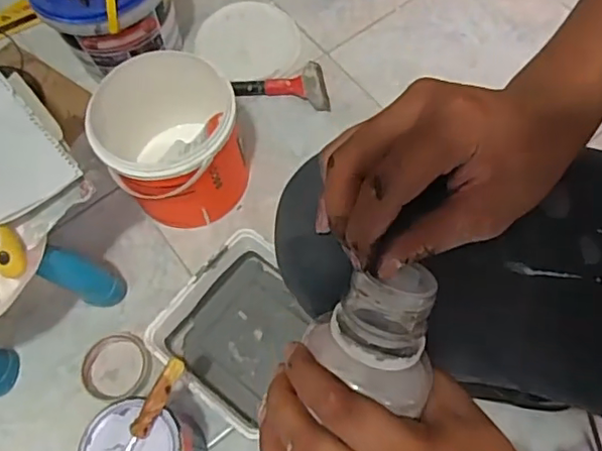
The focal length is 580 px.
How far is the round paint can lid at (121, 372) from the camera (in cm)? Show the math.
Endpoints: (80, 368), (153, 368)
Actual size ≈ 9.5 cm
Apparent size = 153 - 80 = 73 px
Distance = focal length · actual size / apparent size = 580 · 9.5 / 73 = 75.5 cm
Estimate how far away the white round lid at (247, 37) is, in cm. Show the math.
Endpoints: (193, 41), (303, 41)
Actual size ≈ 18.7 cm
Apparent size = 303 - 193 = 110 px
Distance = focal length · actual size / apparent size = 580 · 18.7 / 110 = 98.6 cm
